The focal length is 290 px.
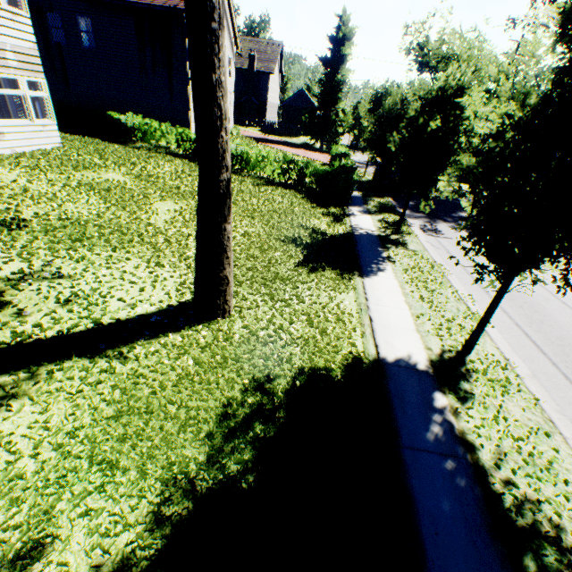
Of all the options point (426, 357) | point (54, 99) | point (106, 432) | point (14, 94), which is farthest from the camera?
point (54, 99)

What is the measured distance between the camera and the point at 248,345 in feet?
18.3

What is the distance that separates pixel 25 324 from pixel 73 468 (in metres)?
2.67

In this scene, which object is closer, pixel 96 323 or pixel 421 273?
pixel 96 323

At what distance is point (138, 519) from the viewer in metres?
3.12

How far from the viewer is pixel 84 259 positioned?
6.52 m

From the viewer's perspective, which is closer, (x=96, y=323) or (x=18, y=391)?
(x=18, y=391)

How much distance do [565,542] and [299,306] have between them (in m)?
5.57

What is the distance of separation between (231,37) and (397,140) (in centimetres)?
2157

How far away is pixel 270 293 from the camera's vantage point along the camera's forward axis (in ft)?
23.9

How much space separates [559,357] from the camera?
7.14m

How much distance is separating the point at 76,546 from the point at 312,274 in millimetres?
7100

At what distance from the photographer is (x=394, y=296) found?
8461mm

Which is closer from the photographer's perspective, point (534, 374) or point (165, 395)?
point (165, 395)

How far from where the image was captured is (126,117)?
16531mm

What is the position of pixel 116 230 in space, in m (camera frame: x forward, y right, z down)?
(7.95, -4.71, -1.55)

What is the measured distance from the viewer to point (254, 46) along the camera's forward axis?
42281mm

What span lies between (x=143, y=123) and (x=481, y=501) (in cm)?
2123

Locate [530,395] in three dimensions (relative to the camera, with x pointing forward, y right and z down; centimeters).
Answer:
(579, 494, 221)

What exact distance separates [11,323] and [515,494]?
26.5 feet

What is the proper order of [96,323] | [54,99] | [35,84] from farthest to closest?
[54,99], [35,84], [96,323]

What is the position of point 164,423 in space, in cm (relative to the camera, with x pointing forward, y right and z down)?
(397, -168, 191)

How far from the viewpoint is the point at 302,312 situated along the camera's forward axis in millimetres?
7055
